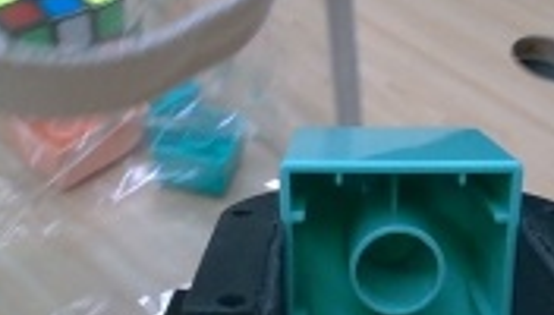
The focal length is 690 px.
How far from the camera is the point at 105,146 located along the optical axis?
1.002ft

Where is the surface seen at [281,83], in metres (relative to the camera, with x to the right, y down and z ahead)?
(0.003, -0.038, 0.362)

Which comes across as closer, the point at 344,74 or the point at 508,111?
the point at 344,74

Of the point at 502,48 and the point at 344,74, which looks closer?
the point at 344,74

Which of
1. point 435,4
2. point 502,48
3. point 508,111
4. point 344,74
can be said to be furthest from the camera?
point 435,4

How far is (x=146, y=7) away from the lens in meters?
0.333

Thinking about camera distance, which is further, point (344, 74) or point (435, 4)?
point (435, 4)

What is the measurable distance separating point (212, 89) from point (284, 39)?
0.063 m

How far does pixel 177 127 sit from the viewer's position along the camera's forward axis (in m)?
0.300

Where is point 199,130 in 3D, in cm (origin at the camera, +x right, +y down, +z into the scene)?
(-3.2, -1.1, 29.8)

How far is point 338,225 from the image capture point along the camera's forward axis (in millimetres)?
95

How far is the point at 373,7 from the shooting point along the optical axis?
0.426 m

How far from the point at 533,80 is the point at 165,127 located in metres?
0.213

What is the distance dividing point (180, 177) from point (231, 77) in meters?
0.082

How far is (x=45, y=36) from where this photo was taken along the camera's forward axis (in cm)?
29.0

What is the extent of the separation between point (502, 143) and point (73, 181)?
205 millimetres

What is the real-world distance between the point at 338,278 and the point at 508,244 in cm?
2.4

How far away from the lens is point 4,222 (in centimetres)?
28.3

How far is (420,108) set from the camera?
1.167ft

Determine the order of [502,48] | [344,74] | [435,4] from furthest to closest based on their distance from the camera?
[435,4], [502,48], [344,74]

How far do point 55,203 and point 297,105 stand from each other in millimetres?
127

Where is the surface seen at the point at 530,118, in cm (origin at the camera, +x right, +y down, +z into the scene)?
(13.6, -2.1, 35.7)

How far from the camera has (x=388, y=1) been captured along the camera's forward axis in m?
0.434
